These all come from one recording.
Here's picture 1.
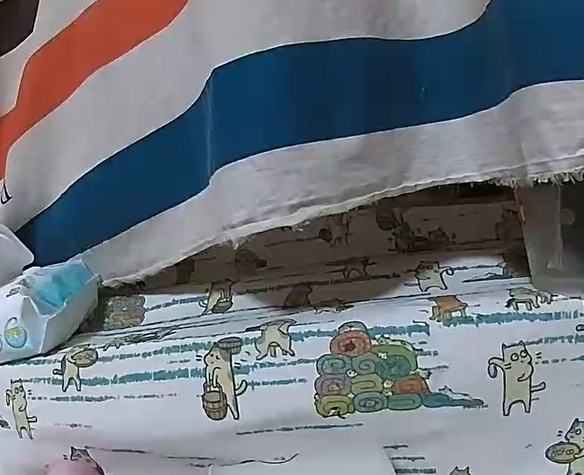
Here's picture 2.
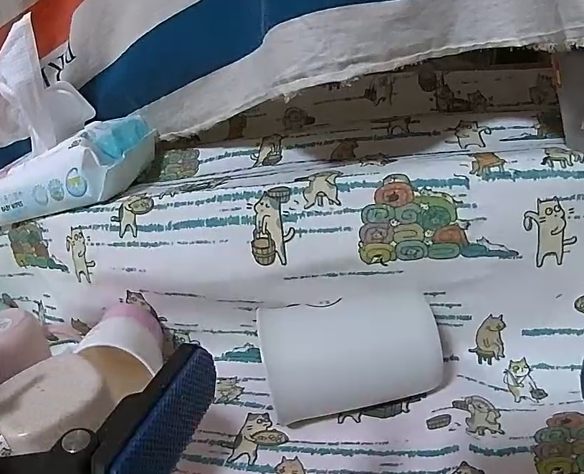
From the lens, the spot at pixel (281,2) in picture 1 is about 28.1 centimeters away.
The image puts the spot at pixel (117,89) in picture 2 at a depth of 41.8 centimeters.
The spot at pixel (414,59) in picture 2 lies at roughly 26.7 centimeters from the camera.
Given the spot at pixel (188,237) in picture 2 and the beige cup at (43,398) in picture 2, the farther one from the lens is the spot at pixel (188,237) in picture 2.
